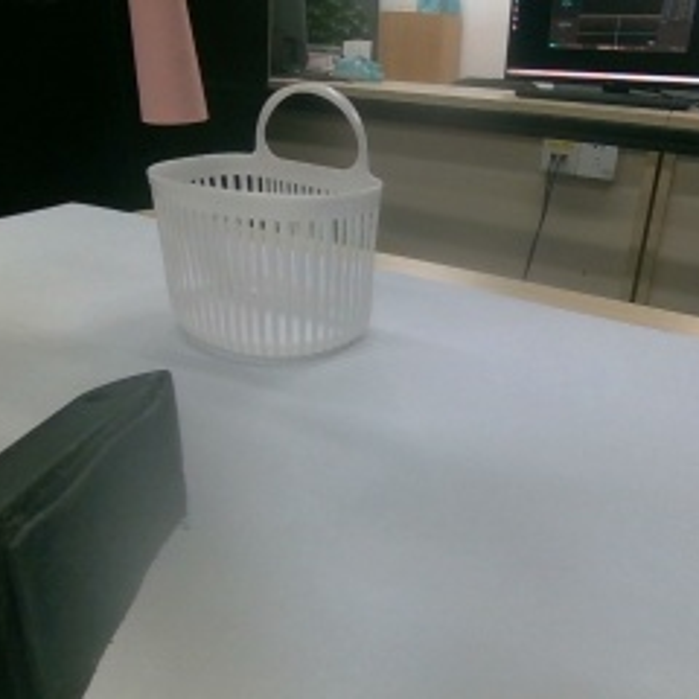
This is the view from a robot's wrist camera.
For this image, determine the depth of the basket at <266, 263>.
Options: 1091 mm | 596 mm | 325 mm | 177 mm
325 mm
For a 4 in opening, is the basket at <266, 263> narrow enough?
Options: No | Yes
No
